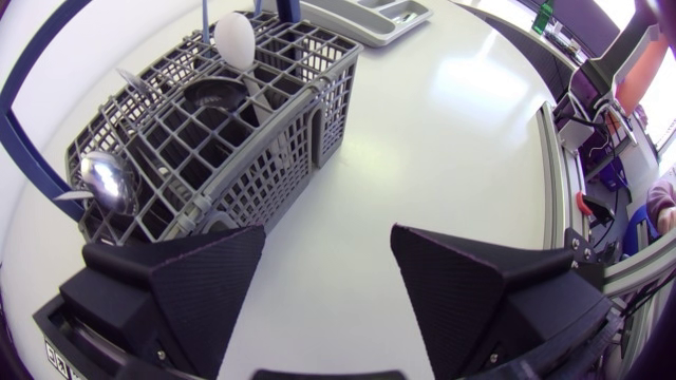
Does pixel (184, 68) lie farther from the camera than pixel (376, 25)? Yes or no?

no

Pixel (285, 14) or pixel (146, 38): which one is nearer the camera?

The nearer one is pixel (285, 14).

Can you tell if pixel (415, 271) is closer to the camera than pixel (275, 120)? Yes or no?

yes

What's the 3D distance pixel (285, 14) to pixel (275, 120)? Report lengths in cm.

roughly 11.1 centimetres

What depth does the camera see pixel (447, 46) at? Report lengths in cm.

Depth: 40.6 centimetres.

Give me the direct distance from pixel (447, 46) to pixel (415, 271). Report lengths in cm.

Close to 49.2 centimetres.

